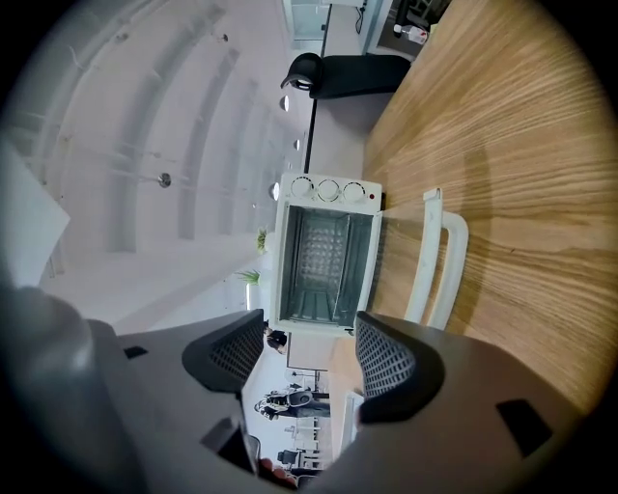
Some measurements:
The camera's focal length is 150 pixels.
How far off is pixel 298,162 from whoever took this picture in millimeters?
It's roughly 6050 mm from the lens.
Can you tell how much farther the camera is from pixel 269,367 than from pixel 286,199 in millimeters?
About 4316 mm further away.
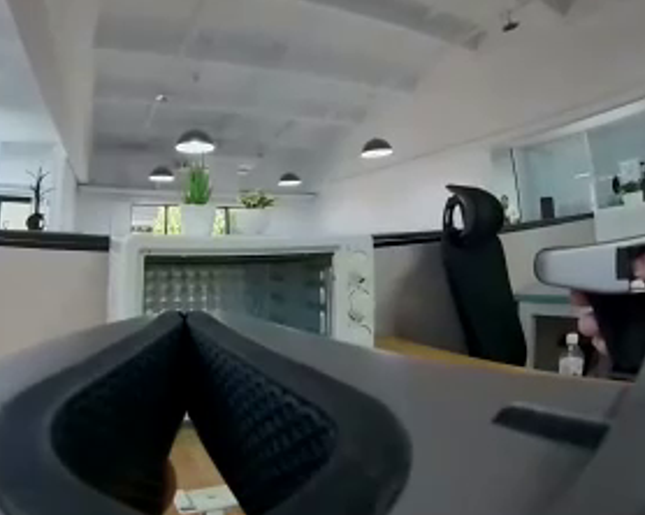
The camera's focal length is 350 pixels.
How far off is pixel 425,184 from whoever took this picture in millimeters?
It's roughly 5956 mm from the lens.
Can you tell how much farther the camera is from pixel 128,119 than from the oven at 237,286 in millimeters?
About 4024 mm further away.
